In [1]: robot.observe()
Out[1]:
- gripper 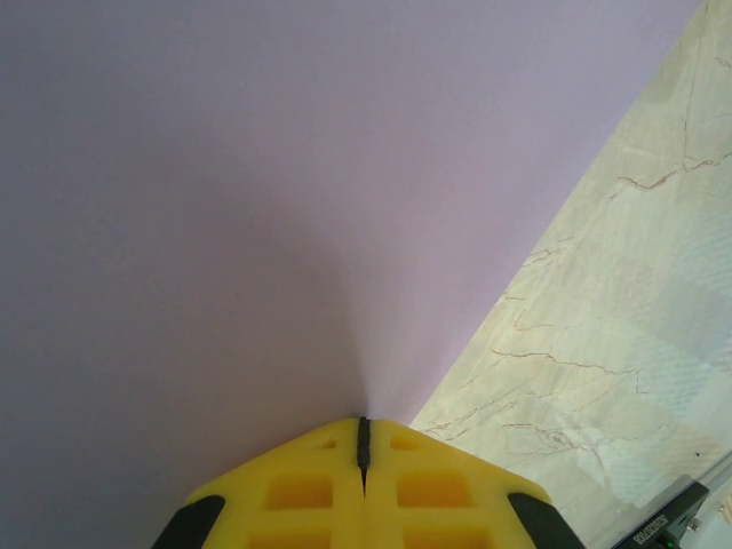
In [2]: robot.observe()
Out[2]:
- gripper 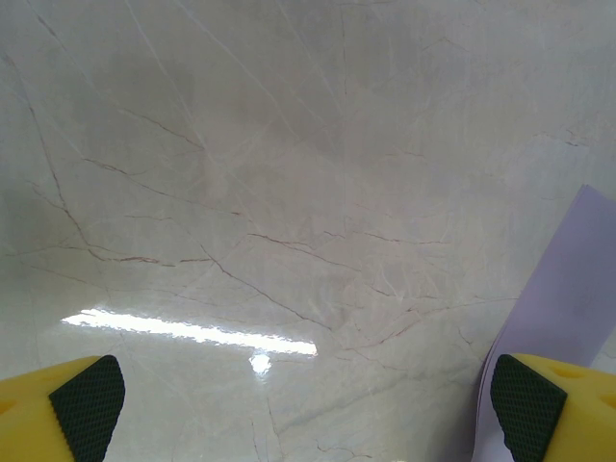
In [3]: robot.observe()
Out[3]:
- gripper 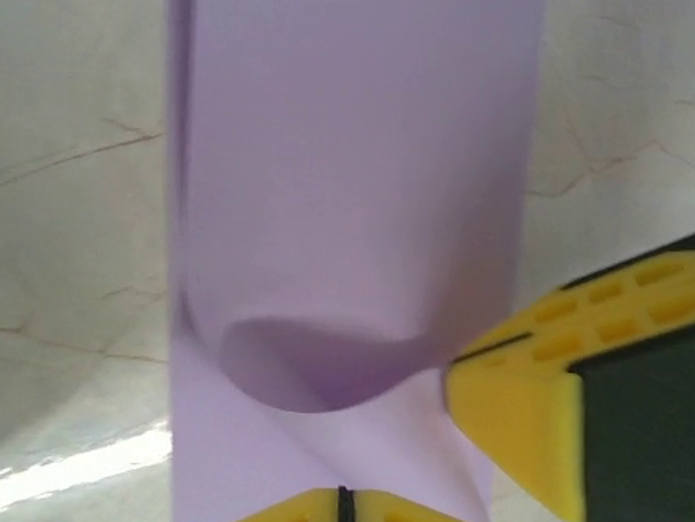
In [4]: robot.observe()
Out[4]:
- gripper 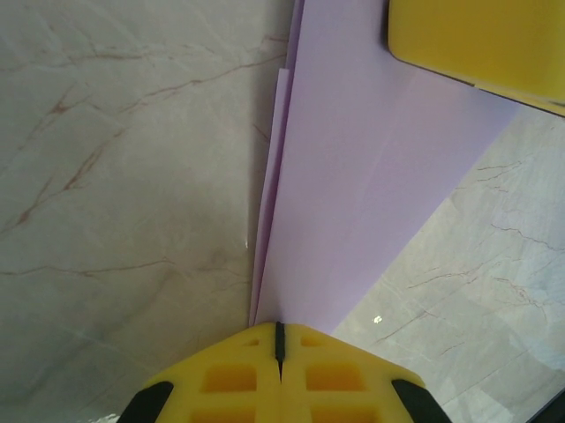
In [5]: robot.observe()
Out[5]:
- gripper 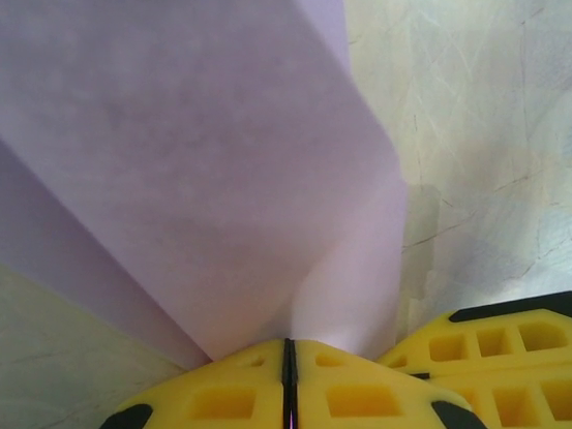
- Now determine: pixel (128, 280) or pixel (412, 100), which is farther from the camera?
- Pixel (412, 100) is the farther one.
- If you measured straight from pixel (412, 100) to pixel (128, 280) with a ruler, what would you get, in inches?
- About 2.9in apart.
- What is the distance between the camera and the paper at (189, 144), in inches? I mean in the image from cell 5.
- It's roughly 2.5in from the lens.
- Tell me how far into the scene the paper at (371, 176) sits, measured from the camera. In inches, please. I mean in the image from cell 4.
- Estimated at 3.7in.
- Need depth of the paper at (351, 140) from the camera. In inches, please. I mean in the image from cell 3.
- It's 5.5in away.
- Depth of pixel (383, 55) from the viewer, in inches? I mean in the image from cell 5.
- 3.3in.
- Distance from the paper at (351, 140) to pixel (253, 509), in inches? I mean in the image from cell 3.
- About 3.4in apart.
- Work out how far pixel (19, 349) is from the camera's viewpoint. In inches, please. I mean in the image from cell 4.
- It's about 2.4in away.
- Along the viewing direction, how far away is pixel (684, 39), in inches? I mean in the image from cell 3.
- Roughly 8.3in from the viewpoint.
